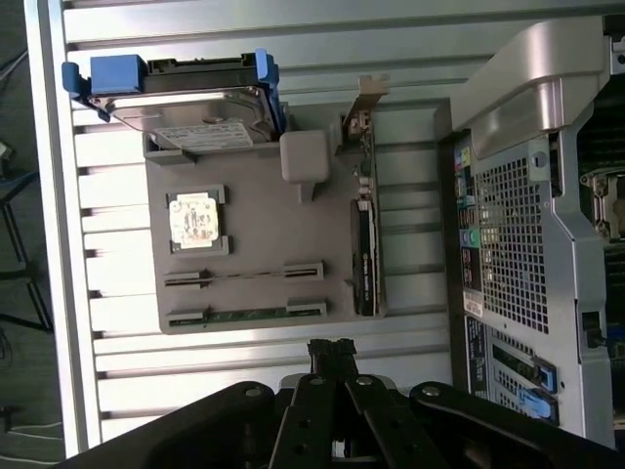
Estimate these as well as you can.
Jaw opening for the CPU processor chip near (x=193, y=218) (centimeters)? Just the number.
4
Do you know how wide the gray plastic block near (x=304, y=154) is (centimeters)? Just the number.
3
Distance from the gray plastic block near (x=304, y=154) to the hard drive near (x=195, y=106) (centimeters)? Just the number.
7
